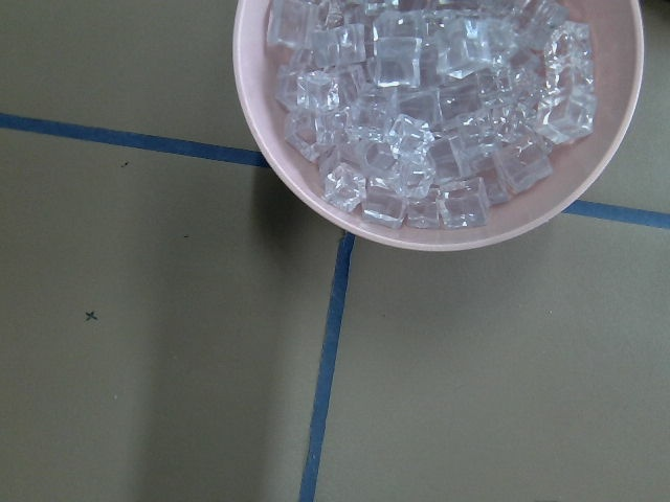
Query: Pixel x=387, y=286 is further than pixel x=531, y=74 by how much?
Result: Depth difference is 64 mm.
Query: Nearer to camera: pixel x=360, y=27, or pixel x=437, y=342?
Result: pixel x=360, y=27
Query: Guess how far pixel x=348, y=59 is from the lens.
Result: Maybe 279 mm.
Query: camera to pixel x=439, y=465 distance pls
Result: 340 mm, roughly.
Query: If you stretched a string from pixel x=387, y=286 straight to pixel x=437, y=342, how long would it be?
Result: Estimated: 53 mm.
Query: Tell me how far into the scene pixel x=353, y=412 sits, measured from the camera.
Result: About 341 mm from the camera.
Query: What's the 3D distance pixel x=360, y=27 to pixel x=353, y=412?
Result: About 251 mm, straight-line.
